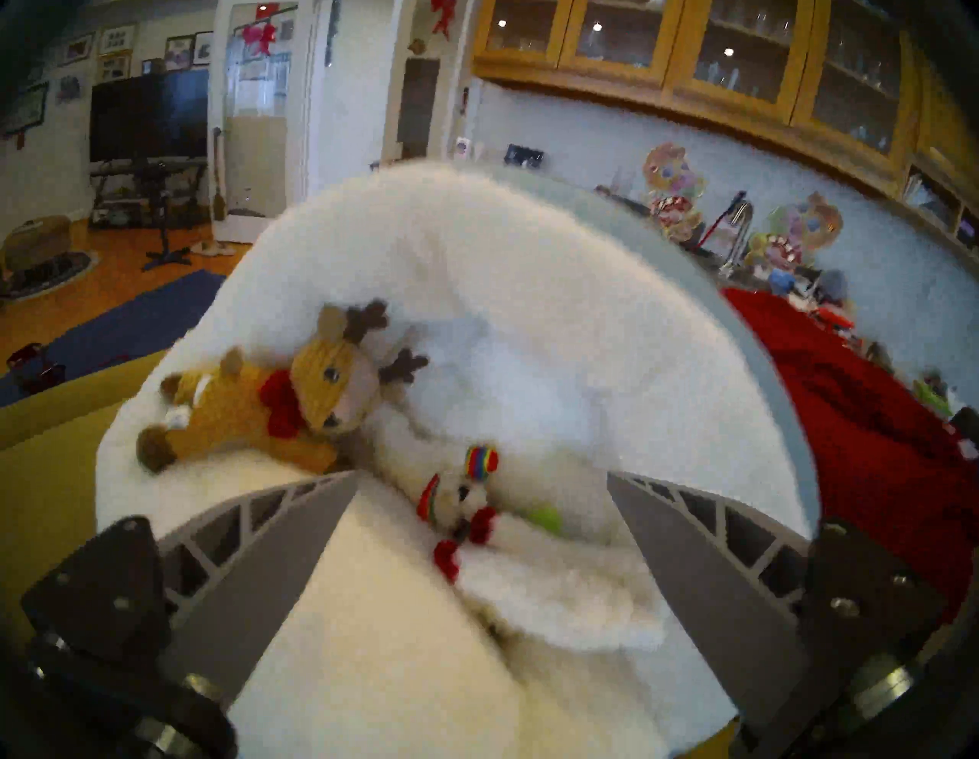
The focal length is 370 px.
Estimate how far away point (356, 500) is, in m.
0.26
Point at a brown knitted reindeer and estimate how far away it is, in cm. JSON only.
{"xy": [280, 412], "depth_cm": 26.0}
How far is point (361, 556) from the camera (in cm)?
21.9
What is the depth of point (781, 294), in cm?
121.3
